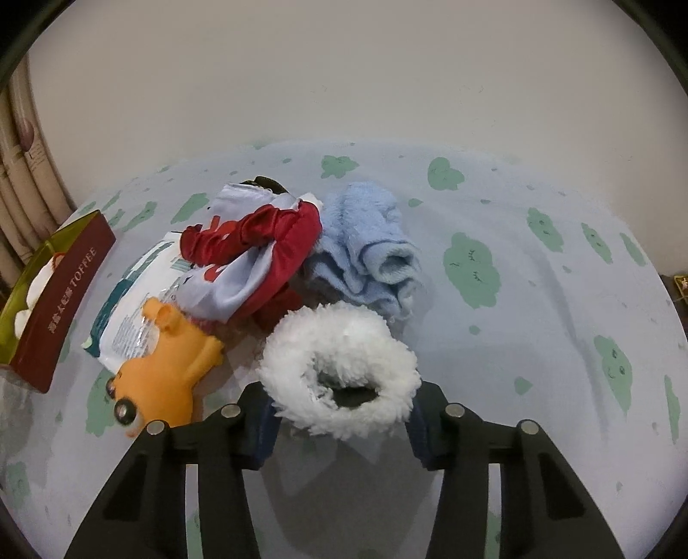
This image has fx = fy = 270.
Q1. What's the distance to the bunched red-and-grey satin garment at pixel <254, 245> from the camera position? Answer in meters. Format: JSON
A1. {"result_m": 0.101}

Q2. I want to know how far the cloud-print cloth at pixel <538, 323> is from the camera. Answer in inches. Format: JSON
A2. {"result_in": 5.5}

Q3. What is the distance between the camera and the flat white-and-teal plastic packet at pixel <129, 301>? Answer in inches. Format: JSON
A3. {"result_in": 5.5}

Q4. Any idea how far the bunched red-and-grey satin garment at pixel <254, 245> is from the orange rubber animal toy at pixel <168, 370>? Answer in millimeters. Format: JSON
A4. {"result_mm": 69}

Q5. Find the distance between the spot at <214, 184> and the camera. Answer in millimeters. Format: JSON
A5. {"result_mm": 289}

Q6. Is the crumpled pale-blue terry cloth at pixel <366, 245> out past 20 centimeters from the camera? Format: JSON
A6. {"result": false}

